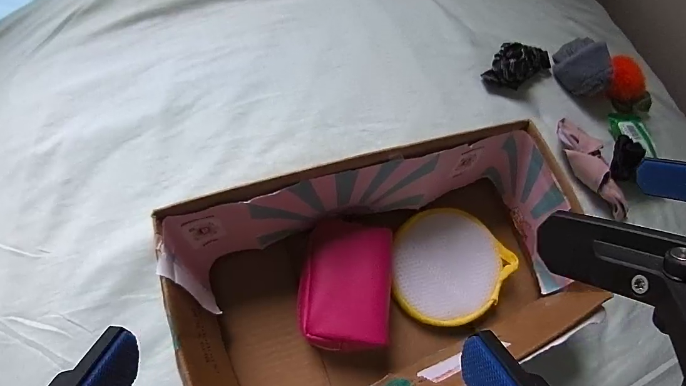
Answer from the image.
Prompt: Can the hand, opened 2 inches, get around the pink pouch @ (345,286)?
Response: no

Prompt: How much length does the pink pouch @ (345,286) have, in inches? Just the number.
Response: 3.9

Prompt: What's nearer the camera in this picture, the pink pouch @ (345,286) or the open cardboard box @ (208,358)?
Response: open cardboard box

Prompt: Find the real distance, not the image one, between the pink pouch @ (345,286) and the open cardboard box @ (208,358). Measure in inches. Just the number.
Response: 4.4

